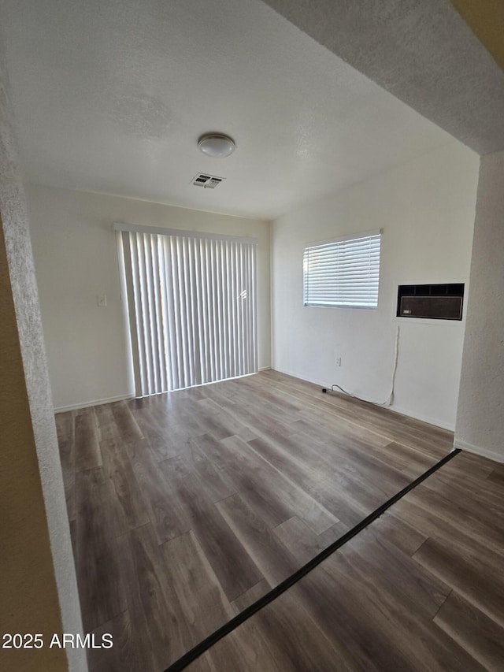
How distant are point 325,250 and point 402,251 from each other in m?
1.01

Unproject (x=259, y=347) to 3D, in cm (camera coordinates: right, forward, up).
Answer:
(13, 454, -19)

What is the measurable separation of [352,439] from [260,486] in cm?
99

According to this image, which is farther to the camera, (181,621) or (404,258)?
(404,258)

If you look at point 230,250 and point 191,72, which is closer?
point 191,72

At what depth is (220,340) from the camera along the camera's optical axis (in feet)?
13.3

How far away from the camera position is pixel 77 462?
83.4 inches

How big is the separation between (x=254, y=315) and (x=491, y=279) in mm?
2963

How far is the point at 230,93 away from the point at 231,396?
9.50 feet

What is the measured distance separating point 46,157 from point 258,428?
299cm

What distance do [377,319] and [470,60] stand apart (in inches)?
84.2

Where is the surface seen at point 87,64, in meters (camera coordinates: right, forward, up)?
(-0.84, 1.36, 1.38)

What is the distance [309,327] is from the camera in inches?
150

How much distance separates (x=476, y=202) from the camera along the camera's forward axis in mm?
1981

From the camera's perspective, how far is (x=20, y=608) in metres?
0.47

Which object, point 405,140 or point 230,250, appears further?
point 230,250

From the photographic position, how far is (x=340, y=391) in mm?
3453

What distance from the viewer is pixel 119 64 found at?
4.48 feet

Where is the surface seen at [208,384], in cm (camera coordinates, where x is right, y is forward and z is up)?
(-64, 394, -72)

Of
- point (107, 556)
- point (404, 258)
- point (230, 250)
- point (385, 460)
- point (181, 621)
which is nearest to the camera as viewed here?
point (181, 621)

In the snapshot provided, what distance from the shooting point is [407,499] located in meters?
1.66

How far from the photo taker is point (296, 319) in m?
4.04

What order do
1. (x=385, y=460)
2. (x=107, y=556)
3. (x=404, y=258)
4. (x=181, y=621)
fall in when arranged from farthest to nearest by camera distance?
(x=404, y=258) → (x=385, y=460) → (x=107, y=556) → (x=181, y=621)
